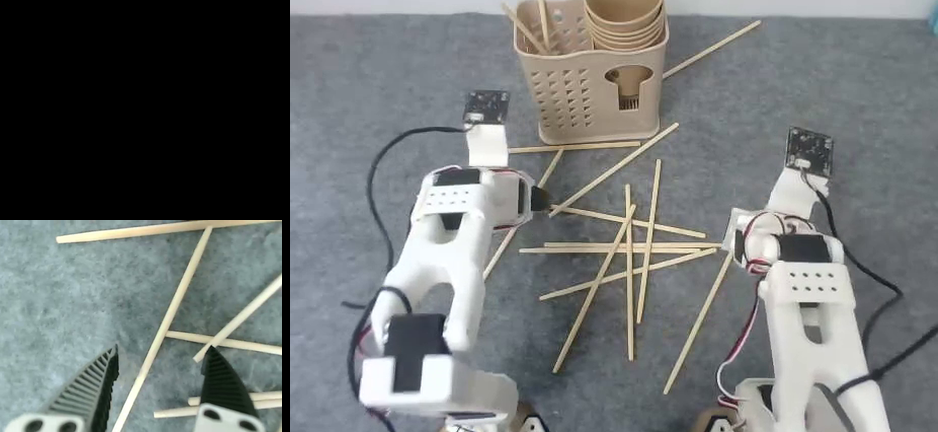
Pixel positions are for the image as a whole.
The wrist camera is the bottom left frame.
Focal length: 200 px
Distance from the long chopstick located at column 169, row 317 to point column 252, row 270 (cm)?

6.7

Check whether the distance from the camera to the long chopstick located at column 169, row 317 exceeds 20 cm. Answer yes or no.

No.

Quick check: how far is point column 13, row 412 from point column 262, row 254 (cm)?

21.3

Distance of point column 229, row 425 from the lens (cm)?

6.9

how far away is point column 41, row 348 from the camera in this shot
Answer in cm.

14.4

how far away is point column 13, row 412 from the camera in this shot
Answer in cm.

14.8

